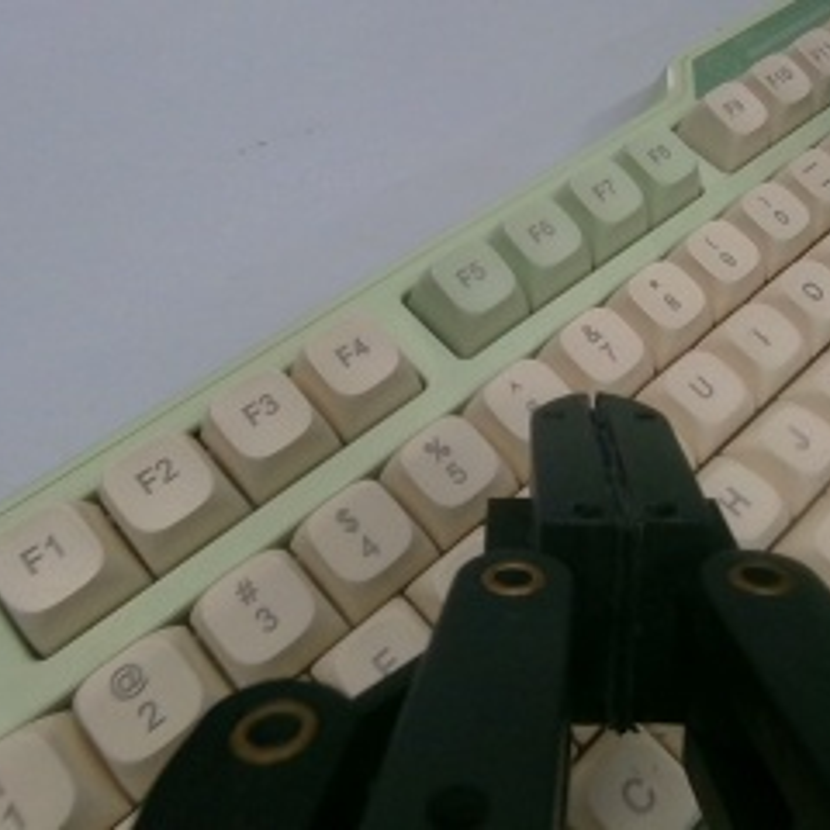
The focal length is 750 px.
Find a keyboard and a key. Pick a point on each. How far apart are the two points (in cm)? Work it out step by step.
Keyboard: pixel (810, 268), depth ≈ 16.2 cm
Key: pixel (60, 568), depth ≈ 11.1 cm
Offset in the image plane ≈ 14.3 cm
Depth offset = 16.2 - 11.1 = 5.1 cm
Total distance = √(offset in the image plane² + depth offset²) = √(14.3² + 5.1²) = 15.2 cm
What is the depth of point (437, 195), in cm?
21.4
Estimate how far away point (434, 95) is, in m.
0.24
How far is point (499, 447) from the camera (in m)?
0.13
